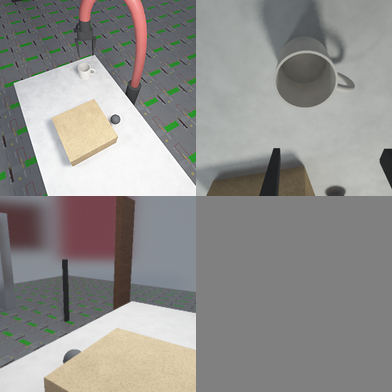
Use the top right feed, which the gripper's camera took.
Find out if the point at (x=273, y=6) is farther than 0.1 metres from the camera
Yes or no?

yes

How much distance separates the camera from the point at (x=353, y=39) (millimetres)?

about 267 millimetres

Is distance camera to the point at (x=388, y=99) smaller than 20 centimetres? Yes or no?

no

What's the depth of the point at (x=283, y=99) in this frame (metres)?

about 0.230 metres

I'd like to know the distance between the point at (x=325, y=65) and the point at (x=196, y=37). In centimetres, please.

about 21.2 centimetres

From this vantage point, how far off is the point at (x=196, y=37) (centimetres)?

about 26.9 centimetres

